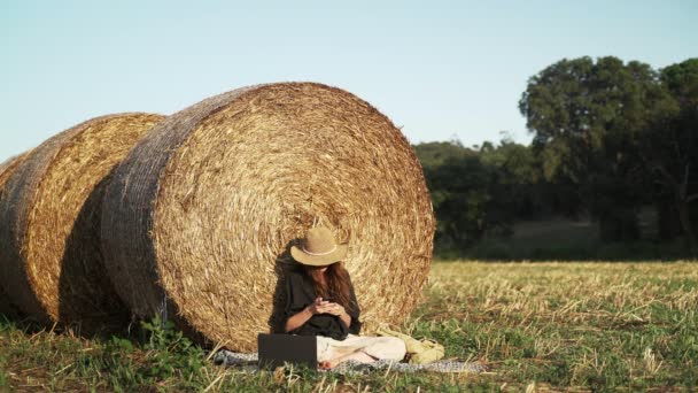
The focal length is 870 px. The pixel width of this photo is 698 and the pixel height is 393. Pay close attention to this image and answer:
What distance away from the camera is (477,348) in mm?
7273

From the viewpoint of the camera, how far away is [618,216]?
113ft

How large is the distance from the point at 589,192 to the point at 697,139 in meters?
5.51

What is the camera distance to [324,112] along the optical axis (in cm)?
800

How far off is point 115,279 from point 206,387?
2.28m

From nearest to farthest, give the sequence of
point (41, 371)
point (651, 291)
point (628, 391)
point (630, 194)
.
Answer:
point (628, 391), point (41, 371), point (651, 291), point (630, 194)

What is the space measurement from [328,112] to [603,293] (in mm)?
4801

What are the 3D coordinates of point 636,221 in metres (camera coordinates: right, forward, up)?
(11.67, 35.47, -1.00)

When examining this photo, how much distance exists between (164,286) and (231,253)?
2.24 ft

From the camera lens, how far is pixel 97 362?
261 inches

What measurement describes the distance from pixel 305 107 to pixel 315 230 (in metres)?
1.21

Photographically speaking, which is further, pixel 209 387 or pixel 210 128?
pixel 210 128

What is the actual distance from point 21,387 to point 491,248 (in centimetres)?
3117

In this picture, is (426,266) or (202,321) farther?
(426,266)

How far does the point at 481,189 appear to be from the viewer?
43.5 meters

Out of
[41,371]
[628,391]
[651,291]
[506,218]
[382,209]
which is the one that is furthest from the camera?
[506,218]

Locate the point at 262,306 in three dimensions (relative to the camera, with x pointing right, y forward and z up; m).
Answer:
(-0.74, 7.50, -0.94)

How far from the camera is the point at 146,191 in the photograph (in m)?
7.04

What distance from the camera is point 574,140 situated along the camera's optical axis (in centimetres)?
4603

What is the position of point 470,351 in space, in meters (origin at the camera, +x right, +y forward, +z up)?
(1.00, 7.20, -1.27)

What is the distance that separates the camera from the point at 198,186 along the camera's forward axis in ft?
23.4

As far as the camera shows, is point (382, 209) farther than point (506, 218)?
No

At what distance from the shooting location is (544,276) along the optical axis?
15.3 metres
